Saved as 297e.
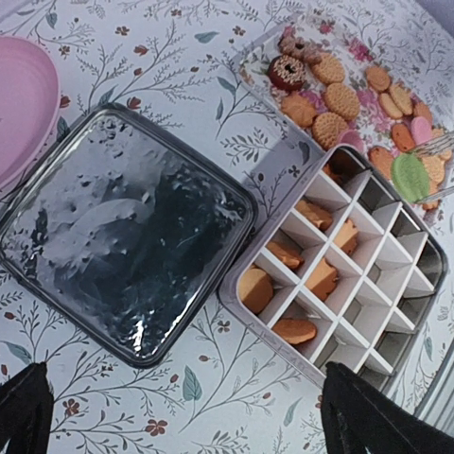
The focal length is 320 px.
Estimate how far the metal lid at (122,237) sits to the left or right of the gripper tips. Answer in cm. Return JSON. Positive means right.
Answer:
{"right_cm": -5.5}
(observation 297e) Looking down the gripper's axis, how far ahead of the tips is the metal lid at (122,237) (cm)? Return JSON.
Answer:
{"result_cm": 17.9}
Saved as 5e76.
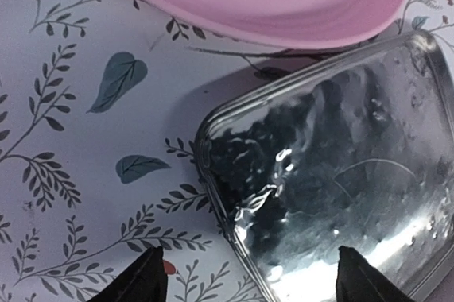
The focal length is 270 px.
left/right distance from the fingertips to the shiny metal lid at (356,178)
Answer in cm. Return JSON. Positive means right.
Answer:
{"right_cm": 5.7}
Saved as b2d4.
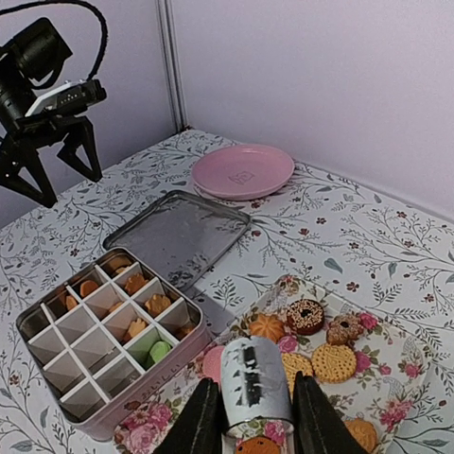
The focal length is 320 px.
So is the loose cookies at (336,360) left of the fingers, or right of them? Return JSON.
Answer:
{"result": "right"}
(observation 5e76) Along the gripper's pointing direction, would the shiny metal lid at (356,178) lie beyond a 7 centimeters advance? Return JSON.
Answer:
{"result": false}
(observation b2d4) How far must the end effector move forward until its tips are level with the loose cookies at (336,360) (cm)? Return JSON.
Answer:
{"result_cm": 15.8}
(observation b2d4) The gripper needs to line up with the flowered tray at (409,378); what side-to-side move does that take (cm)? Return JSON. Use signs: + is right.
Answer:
{"right_cm": 16.7}
